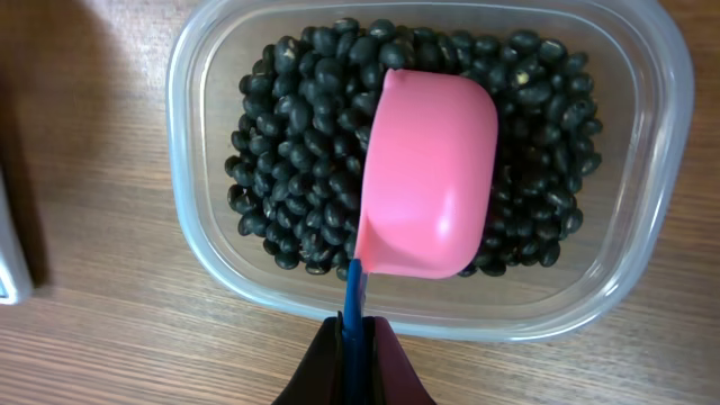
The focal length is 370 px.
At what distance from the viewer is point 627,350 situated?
0.20 metres

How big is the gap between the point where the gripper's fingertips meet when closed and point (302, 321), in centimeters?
14.3

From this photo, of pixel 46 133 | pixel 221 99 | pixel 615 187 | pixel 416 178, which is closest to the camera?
pixel 416 178

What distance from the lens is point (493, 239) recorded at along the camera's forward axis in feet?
0.47

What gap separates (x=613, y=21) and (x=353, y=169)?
5.12 inches

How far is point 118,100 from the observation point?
0.689 feet

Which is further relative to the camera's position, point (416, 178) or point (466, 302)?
point (466, 302)

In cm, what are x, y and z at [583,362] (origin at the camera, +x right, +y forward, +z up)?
(12.7, 20.2, -9.0)

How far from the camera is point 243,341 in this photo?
24.0cm

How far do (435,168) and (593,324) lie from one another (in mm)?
155

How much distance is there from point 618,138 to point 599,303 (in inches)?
3.57

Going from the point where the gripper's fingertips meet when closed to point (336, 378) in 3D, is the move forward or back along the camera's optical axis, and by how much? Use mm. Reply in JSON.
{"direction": "back", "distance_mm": 30}

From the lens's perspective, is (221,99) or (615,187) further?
(221,99)

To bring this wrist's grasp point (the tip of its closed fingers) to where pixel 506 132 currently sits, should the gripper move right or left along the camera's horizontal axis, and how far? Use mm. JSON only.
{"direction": "right", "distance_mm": 56}

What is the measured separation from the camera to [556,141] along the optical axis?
132 mm

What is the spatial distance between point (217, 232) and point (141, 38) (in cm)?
13.2

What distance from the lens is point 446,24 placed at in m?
0.17

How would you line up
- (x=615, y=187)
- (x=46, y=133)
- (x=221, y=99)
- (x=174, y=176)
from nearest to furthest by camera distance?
(x=174, y=176)
(x=615, y=187)
(x=221, y=99)
(x=46, y=133)

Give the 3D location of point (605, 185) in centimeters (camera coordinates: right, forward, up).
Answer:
(12.0, 17.4, 0.8)

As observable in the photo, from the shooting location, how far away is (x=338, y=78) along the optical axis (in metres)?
0.13

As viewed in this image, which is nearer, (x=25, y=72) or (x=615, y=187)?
(x=615, y=187)

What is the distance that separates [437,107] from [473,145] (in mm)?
16

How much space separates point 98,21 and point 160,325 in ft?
0.63

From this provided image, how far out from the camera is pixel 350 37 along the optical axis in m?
0.13

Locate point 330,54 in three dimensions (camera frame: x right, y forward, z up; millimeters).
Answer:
(-9, 133, 54)

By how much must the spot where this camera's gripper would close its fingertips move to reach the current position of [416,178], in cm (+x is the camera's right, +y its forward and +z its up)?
(1.8, 1.5, 4.2)

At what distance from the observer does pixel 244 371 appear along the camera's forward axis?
24.7cm
